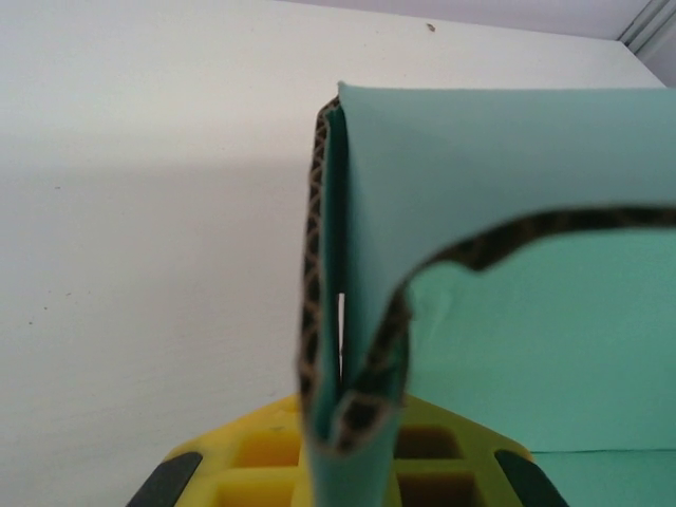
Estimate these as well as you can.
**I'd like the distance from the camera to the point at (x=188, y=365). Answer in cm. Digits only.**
19.6

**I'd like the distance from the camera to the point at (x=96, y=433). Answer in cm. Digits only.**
17.2

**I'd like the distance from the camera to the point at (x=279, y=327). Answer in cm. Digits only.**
21.9

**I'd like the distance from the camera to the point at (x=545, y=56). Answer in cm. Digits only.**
49.2

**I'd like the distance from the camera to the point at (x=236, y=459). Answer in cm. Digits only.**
6.3

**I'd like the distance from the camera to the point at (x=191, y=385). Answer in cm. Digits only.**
19.2

